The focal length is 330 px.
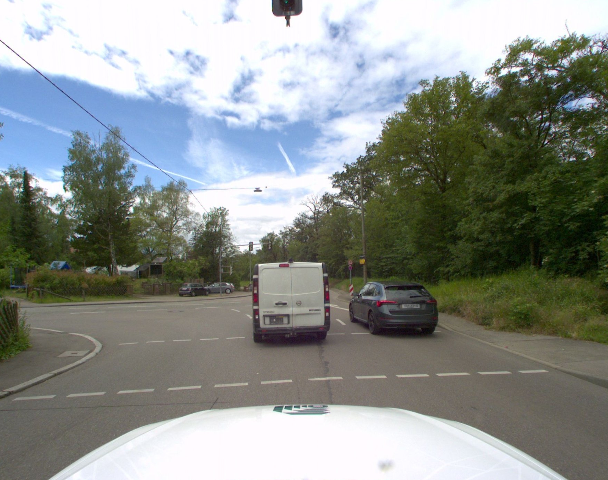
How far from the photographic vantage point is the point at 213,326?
10.9 meters

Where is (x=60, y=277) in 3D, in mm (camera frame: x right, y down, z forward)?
(-19203, 2974, 25616)

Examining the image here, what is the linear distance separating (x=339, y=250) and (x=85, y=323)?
45486 millimetres

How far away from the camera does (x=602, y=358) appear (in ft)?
18.9

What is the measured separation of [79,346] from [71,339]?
118 centimetres

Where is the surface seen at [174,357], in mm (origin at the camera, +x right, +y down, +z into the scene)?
(-2702, 2410, 6640)

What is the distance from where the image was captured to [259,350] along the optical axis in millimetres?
7173

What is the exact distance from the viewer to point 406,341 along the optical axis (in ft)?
25.6

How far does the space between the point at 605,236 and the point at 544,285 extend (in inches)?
76.6

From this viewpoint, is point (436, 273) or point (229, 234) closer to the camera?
point (436, 273)

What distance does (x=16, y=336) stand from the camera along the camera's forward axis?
727 cm

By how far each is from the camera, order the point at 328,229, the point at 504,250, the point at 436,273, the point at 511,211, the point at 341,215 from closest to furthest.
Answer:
the point at 511,211
the point at 504,250
the point at 436,273
the point at 341,215
the point at 328,229

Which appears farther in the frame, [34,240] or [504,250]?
[34,240]

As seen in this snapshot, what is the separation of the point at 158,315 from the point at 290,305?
993 cm

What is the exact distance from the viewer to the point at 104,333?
10.3 metres

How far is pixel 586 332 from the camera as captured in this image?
24.5 ft

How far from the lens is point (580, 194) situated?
1144cm

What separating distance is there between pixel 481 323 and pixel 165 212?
55.0 meters

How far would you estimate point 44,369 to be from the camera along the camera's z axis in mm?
5693

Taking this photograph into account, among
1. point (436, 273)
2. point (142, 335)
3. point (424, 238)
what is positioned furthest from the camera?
point (436, 273)

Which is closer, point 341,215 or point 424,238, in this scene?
point 424,238

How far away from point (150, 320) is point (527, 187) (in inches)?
597

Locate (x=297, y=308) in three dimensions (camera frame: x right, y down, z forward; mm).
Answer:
(-165, 1541, 7416)
